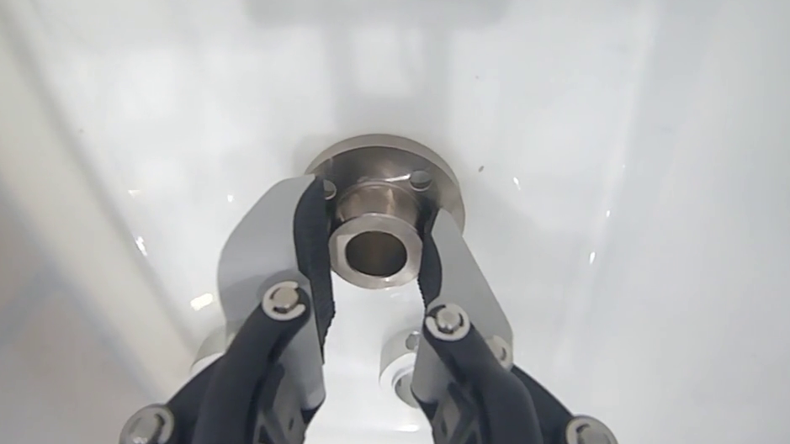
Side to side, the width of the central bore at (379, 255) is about 0.019 meters.
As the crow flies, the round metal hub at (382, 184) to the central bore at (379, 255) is 0.022 meters.
